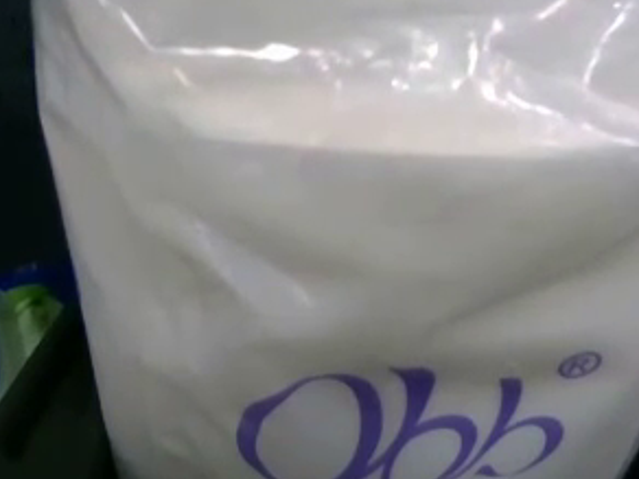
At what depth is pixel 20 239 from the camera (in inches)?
18.09

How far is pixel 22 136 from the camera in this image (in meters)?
0.51

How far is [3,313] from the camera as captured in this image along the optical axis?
1.096 feet

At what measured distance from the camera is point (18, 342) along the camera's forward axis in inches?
12.65

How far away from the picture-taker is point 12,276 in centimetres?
34.9

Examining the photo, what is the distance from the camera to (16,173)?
488 millimetres

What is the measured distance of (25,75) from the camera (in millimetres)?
491
